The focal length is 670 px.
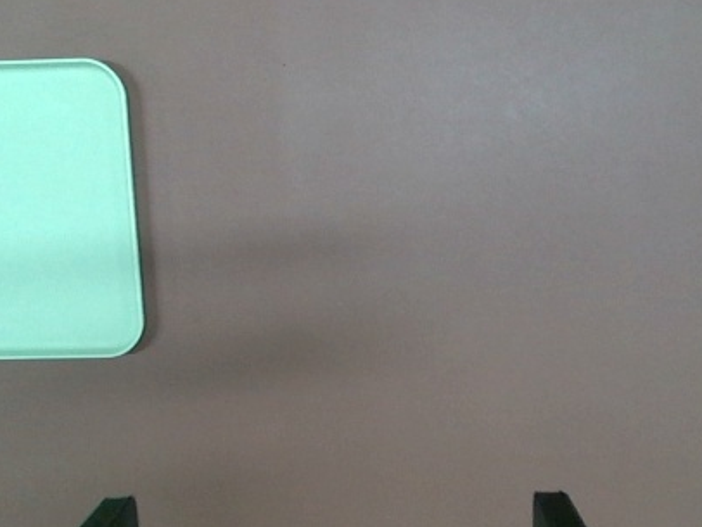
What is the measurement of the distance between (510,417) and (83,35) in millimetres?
513

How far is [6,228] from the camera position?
61.4 cm

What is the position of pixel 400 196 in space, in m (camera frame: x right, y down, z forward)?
(0.044, -0.060, 0.593)

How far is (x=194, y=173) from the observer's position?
0.60m

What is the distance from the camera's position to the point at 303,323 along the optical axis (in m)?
0.62

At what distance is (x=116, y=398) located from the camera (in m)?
0.64

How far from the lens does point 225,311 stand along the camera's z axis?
62.1 cm

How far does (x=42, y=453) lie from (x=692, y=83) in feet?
2.26

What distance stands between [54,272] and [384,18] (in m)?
0.37

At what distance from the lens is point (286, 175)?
59.6 centimetres

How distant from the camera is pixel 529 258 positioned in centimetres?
59.5

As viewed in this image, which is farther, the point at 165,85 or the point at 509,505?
the point at 509,505

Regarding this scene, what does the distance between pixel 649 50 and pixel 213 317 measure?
0.45m

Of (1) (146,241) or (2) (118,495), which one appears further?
(2) (118,495)

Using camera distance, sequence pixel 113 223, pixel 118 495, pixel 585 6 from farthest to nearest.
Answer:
pixel 118 495, pixel 113 223, pixel 585 6

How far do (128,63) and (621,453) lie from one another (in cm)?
57.3

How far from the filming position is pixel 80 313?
24.55 inches

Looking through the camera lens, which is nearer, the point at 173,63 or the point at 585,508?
the point at 173,63

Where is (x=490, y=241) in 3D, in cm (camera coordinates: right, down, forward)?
(12.5, -2.0, 59.5)

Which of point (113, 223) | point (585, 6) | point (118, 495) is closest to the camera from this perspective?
point (585, 6)

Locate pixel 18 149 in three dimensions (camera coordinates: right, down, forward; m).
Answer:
(-0.294, -0.101, 0.602)

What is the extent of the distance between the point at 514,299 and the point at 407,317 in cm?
9.9

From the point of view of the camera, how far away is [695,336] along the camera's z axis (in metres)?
0.60
